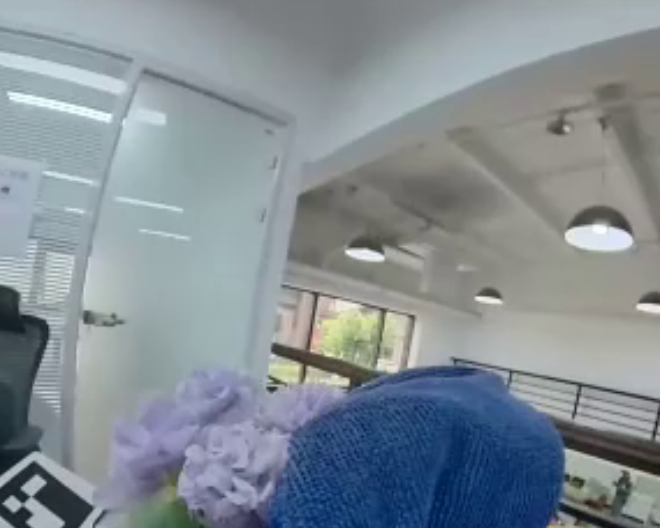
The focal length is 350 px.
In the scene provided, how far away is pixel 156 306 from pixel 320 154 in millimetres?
1329

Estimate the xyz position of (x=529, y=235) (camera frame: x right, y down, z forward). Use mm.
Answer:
(3287, -616, 5447)

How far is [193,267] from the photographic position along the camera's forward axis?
6.436 feet

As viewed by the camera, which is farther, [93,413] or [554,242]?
[554,242]

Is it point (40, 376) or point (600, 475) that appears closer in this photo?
point (40, 376)

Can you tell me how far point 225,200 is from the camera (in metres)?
2.076

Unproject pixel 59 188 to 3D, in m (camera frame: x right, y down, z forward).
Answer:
(-1.336, -0.439, 1.588)

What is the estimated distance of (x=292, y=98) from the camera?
2.295 m

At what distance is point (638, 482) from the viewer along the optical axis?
12.995 ft

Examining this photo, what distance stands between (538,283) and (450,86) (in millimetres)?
5942

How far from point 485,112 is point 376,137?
0.590 metres

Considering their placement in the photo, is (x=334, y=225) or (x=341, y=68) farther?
(x=334, y=225)

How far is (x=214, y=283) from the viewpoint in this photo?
2011mm

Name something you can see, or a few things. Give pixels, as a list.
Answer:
- flowers [200,450]

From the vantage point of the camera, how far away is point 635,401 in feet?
13.929

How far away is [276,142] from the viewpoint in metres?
2.245

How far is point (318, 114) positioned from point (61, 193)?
1.578 metres

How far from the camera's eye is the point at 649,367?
167.78 inches
